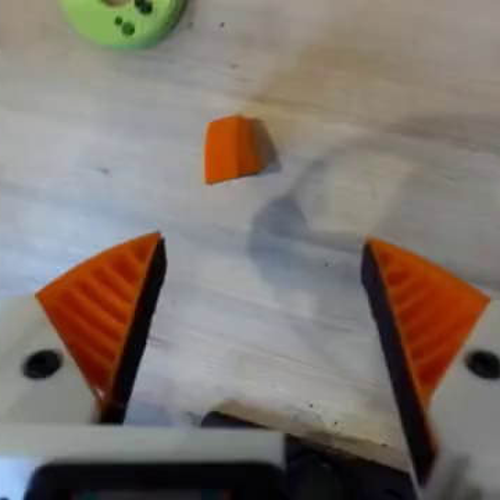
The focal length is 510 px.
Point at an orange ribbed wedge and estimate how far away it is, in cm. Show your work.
Location: (231, 147)
Opposite edges: (204, 154), (254, 142)
Span in the image = sqrt((254 - 204)^2 + (154 - 142)^2) = 51 px
Real span ≈ 3.5 cm
Depth = focal length * real span / span in the image = 510 * 3.5 / 51 = 35.0 cm
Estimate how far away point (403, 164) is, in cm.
35.6
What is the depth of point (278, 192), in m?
0.375
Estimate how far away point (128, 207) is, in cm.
39.7
